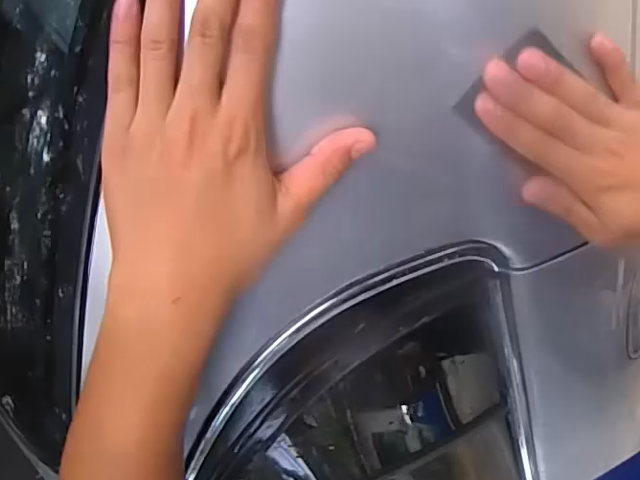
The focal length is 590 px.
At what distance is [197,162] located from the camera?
0.907 feet

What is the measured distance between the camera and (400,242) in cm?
37.8

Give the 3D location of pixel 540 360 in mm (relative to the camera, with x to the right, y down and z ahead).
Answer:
(195, 116, 514)

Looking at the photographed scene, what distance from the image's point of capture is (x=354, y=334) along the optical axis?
0.409m

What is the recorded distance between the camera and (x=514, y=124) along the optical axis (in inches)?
12.61

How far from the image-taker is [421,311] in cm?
43.3

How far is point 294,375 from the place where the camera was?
413 mm

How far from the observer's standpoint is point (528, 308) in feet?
1.503

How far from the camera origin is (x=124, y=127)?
279 mm

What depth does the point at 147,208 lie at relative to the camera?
0.276 metres
